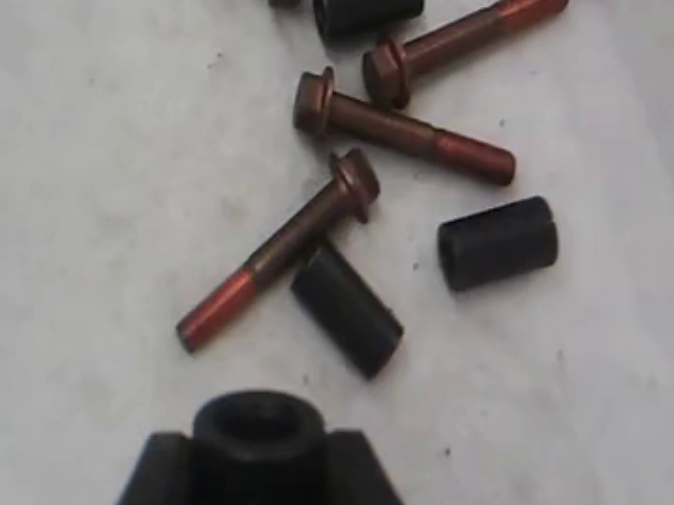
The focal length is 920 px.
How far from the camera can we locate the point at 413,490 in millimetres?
245

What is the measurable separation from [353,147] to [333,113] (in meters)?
0.011

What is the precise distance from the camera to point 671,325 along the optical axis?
25.8 centimetres

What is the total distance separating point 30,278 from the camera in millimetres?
234

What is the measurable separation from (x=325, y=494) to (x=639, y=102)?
190 mm

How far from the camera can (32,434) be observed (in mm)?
235

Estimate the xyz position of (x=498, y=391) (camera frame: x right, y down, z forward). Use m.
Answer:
(0.042, 0.036, 0.249)

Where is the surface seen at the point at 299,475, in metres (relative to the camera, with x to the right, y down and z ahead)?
(-0.004, 0.025, 0.104)

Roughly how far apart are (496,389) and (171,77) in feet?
0.388

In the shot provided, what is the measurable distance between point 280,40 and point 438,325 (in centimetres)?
8.7

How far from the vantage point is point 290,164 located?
246 millimetres

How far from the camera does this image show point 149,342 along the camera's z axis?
9.35 inches

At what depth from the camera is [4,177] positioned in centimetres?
23.4

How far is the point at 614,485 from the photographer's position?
251mm

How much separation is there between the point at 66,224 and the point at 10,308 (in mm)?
26

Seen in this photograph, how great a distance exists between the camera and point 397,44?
24.6cm

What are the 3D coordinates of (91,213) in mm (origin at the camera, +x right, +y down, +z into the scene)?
(-64, -10, 237)

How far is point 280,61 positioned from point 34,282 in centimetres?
8.7
